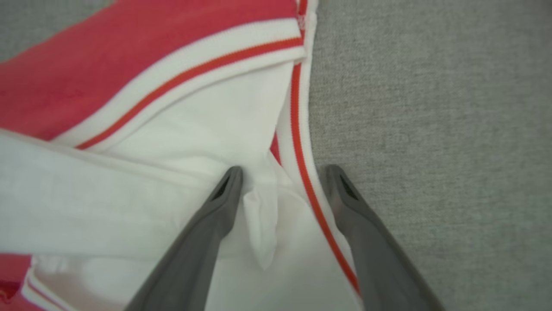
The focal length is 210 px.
How far is the collar at x=194, y=121 from the spot at pixel x=361, y=145? -> 2.9 inches
What is the distance between the camera and the spot at pixel x=166, y=188? -> 3.8 inches
I want to know how far the collar at x=194, y=121 is from the camera. -> 3.7 inches
Quick one: depth of the spot at pixel x=322, y=212? -> 3.8 inches
What's the depth of the spot at pixel x=73, y=144 in this frame? -> 4.0 inches
